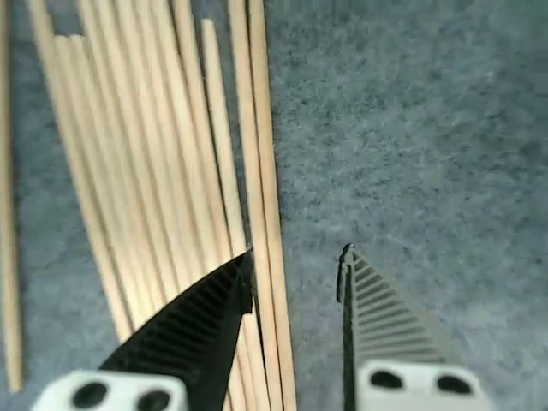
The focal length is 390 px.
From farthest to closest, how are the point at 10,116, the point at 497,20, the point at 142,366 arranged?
the point at 10,116 > the point at 497,20 > the point at 142,366

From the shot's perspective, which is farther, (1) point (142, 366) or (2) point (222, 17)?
(2) point (222, 17)

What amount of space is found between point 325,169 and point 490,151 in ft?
0.189

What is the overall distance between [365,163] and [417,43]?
0.143 feet

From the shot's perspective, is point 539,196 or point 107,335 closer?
point 539,196

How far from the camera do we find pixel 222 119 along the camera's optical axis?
0.142 meters

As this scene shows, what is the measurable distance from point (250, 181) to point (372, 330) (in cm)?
7.6

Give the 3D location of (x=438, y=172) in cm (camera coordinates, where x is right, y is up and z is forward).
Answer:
(6.0, 1.2, 14.0)

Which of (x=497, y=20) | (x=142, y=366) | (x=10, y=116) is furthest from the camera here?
(x=10, y=116)

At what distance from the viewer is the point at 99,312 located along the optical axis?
0.551 ft

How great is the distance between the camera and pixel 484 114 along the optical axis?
0.441ft

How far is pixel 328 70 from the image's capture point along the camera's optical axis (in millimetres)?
136

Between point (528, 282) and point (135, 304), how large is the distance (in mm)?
157

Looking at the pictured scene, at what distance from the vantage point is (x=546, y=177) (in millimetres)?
137

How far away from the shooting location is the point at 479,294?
0.150 meters

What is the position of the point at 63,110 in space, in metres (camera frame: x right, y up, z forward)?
(-0.080, 0.036, 0.148)

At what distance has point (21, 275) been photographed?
0.167 metres

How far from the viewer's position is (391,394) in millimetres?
70

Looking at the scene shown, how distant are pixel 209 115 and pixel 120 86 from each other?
3.3 centimetres

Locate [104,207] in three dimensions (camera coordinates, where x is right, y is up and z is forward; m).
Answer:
(-0.068, -0.001, 0.156)

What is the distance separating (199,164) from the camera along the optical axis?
0.484 feet

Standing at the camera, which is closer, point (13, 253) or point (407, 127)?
point (407, 127)

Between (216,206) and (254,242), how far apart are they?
2.1 cm
